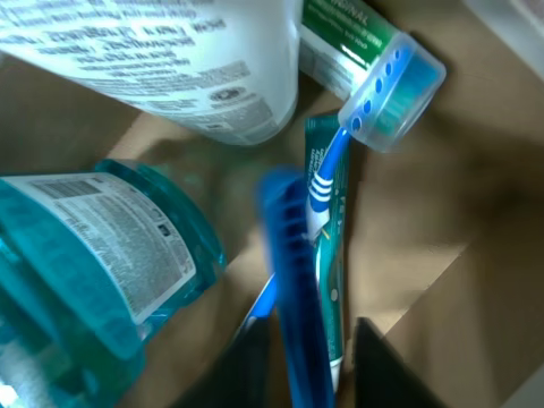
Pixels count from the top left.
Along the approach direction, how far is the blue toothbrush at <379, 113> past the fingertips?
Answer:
5.6 centimeters.
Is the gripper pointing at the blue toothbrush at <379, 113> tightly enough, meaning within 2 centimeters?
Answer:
no
